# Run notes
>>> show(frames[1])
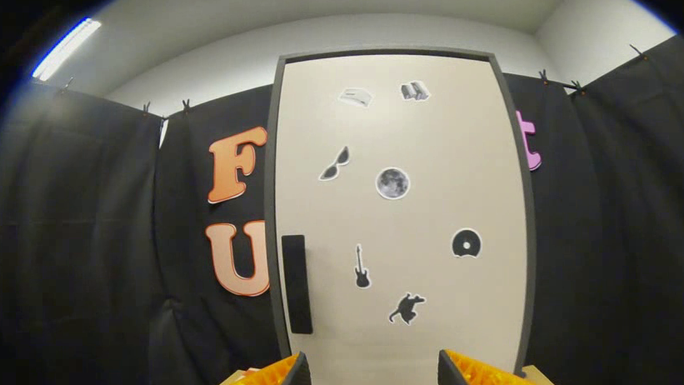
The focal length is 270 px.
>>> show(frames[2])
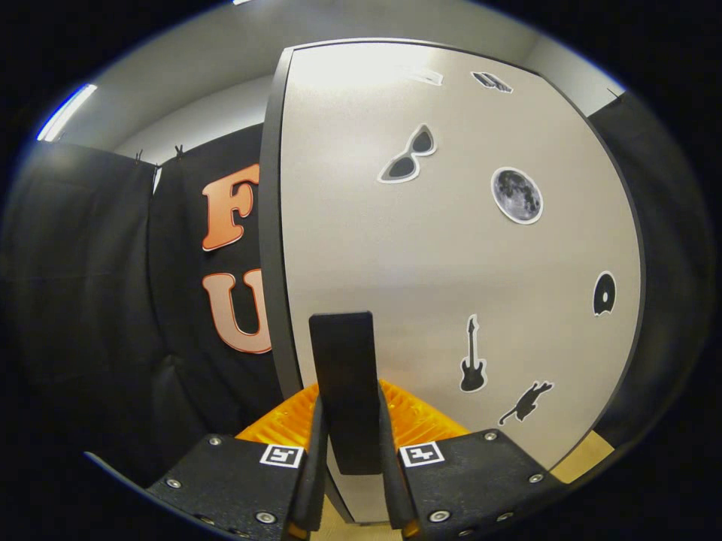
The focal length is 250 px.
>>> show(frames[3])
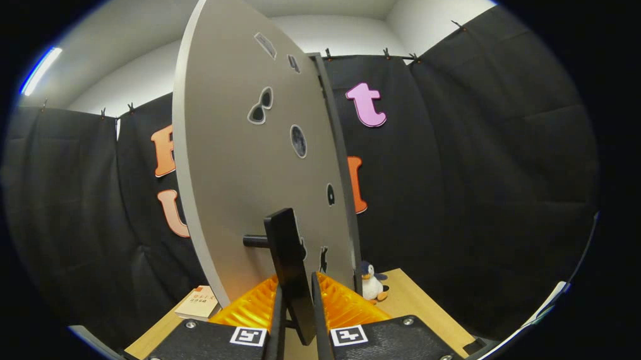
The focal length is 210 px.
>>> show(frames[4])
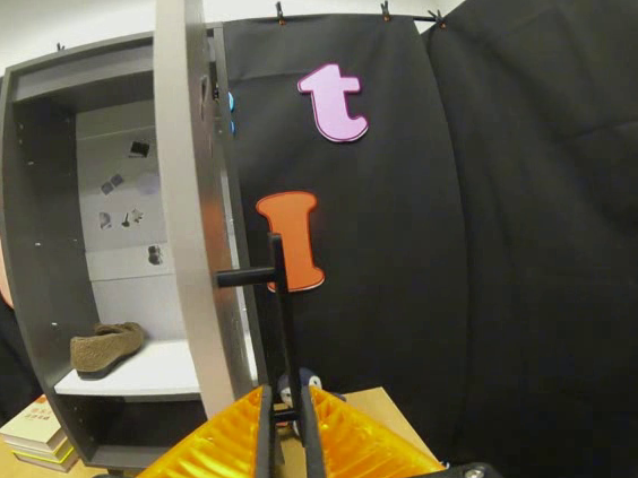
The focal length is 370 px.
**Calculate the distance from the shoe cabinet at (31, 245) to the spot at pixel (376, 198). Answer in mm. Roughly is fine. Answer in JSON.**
{"answer_mm": 888}

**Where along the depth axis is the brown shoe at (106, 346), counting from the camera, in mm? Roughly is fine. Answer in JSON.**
{"answer_mm": 529}

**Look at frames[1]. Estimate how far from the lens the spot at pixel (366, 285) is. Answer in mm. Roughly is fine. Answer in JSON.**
{"answer_mm": 327}

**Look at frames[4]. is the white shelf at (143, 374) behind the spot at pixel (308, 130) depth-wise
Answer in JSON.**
{"answer": false}

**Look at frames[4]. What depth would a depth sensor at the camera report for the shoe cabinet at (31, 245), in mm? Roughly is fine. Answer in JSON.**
{"answer_mm": 479}

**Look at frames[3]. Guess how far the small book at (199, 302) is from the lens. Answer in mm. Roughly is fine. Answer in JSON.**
{"answer_mm": 555}

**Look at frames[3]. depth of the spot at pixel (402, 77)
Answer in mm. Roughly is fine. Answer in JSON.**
{"answer_mm": 1002}

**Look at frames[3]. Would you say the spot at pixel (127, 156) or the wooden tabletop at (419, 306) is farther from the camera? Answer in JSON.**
{"answer": "spot at pixel (127, 156)"}

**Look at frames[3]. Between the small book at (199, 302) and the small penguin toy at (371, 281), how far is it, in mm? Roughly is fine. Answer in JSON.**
{"answer_mm": 677}

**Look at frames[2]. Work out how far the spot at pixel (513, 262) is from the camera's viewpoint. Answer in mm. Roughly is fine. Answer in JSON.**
{"answer_mm": 141}

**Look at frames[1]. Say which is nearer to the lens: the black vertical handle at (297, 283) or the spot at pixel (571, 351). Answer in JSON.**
{"answer": "black vertical handle at (297, 283)"}

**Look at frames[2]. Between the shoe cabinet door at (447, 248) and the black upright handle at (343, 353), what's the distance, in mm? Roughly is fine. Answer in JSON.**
{"answer_mm": 94}

